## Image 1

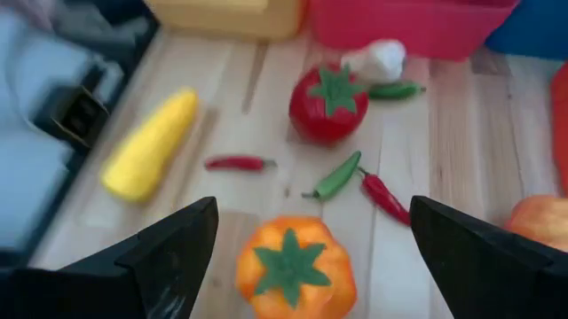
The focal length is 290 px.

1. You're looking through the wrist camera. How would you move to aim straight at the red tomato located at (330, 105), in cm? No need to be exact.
2 cm right / 2 cm up
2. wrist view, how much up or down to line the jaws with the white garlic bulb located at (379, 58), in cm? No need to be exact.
5 cm up
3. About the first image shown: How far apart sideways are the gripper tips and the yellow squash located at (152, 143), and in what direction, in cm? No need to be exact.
13 cm left
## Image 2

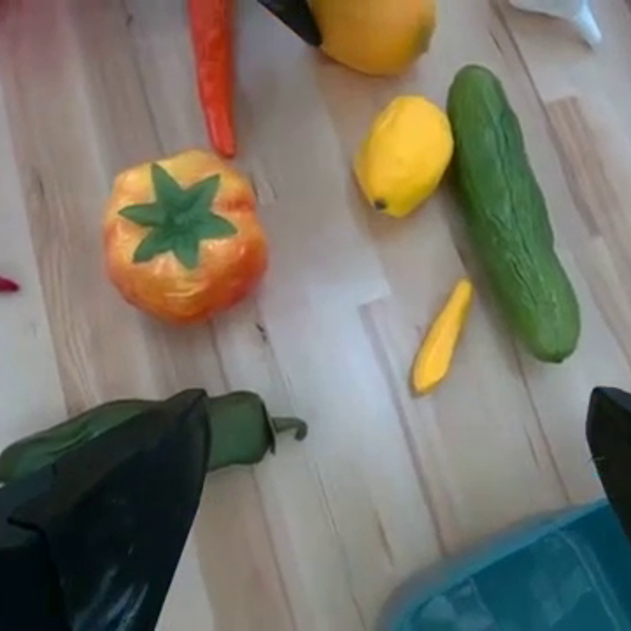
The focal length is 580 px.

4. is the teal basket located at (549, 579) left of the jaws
No
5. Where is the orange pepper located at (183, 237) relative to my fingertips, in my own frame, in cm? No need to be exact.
8 cm left / 0 cm up / 14 cm forward
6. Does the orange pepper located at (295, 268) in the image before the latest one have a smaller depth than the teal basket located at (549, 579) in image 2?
Yes
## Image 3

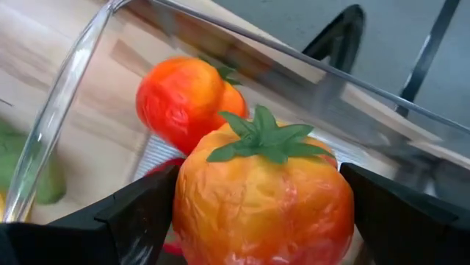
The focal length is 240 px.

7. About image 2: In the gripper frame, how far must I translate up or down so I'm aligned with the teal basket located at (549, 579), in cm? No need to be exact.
16 cm down
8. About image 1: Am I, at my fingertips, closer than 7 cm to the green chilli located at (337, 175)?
No
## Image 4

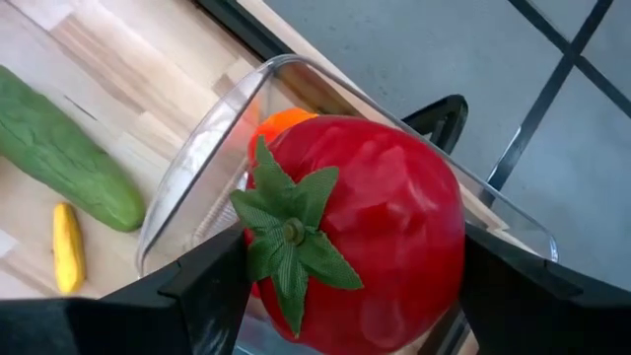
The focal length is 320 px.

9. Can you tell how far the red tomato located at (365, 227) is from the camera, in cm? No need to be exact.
Approximately 8 cm
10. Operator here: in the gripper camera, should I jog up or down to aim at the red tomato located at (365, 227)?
Up
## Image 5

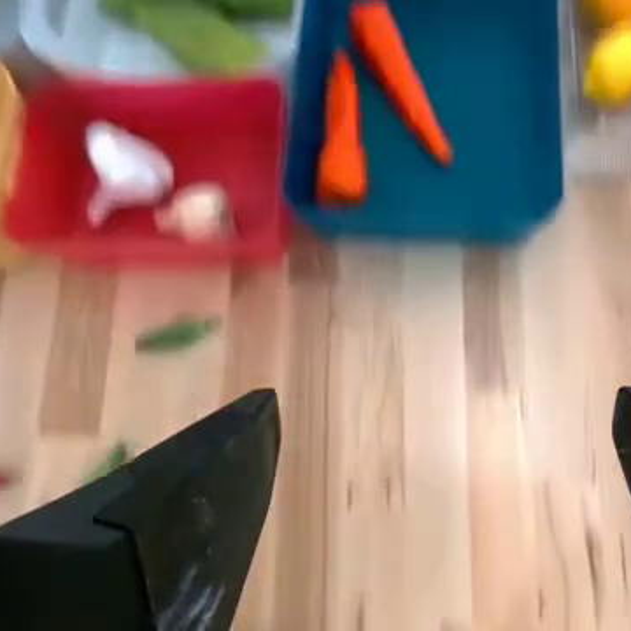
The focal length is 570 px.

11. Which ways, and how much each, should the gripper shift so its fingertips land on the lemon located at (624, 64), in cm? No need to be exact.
16 cm right / 9 cm up / 38 cm forward
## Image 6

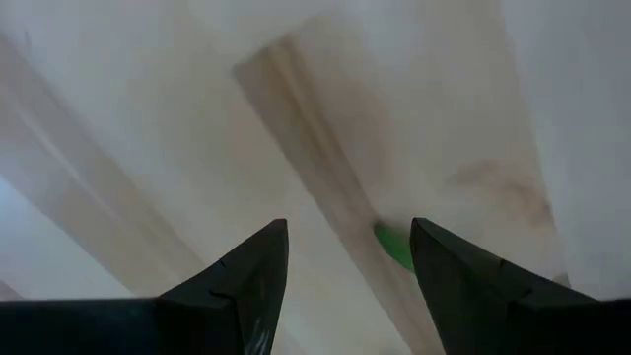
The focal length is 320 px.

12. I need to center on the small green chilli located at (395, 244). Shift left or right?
Right
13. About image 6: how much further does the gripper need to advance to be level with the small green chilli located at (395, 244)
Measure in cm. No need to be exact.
Approximately 2 cm
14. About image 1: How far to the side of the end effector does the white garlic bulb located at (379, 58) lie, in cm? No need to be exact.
8 cm right
